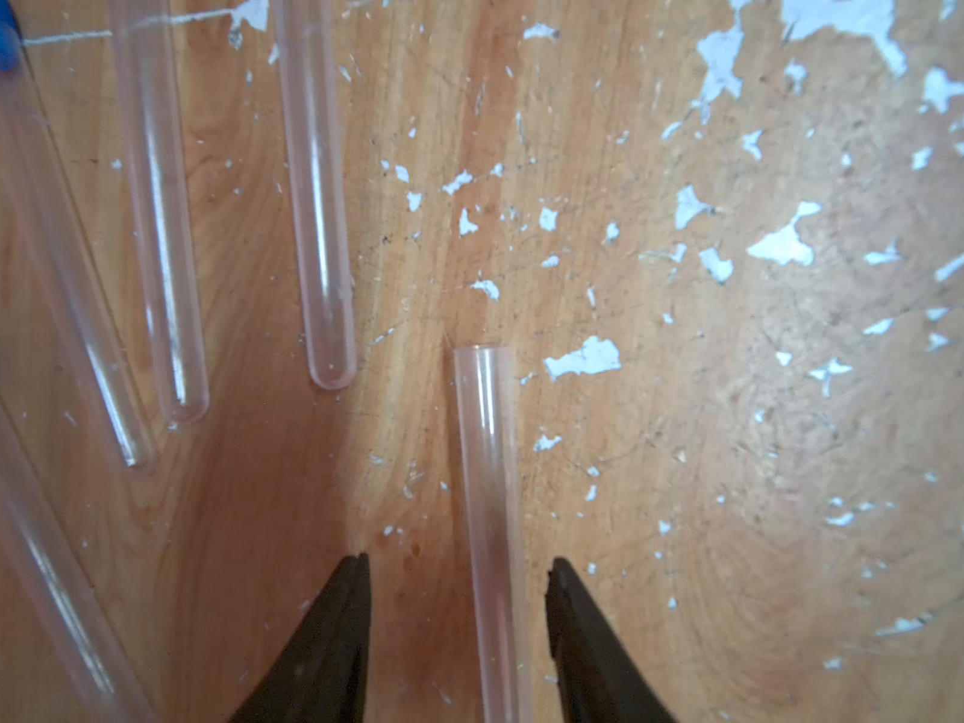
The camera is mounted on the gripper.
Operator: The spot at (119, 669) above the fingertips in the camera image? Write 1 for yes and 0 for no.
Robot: 0
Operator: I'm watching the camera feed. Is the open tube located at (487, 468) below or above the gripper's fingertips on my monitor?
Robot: above
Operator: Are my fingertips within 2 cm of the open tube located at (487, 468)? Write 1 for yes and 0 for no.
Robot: 0
